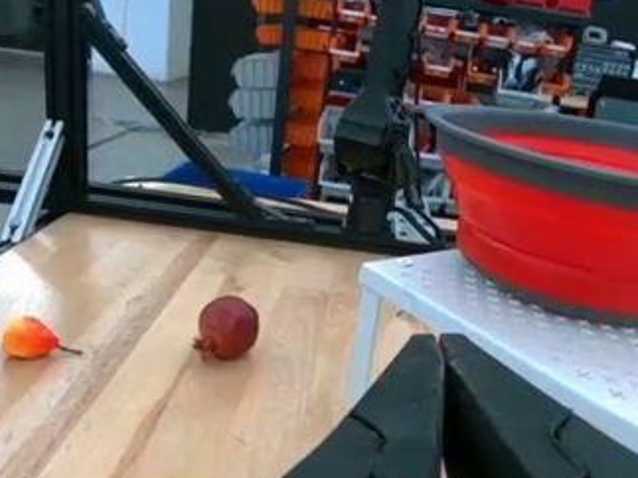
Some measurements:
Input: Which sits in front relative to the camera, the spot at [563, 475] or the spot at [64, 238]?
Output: spot at [563, 475]
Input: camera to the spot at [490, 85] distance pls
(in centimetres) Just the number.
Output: 224.9
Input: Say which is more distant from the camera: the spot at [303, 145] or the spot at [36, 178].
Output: spot at [303, 145]
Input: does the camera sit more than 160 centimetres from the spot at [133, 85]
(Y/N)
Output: N
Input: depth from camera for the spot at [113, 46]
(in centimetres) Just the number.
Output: 71.7
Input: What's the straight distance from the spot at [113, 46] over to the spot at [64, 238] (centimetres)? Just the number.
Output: 21.5
